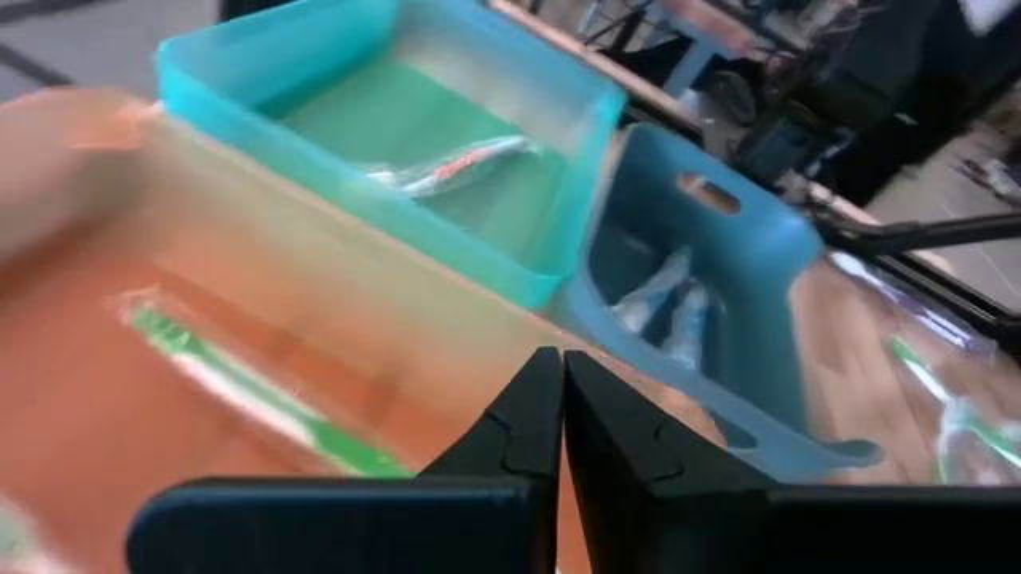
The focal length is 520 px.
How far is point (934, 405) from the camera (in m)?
0.415
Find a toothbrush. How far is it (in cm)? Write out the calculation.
Pixel: (203, 361)
Opposite edges: (253, 417), (274, 383)
Size in the image = √((274 − 253)² + (417 − 383)²) = 40 px
Real size ≈ 1.3 cm
Distance from the camera = focal length × real size / size in the image = 520 × 1.3 / 40 = 16.9 cm
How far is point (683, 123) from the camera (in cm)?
55.9
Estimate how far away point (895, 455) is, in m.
0.347
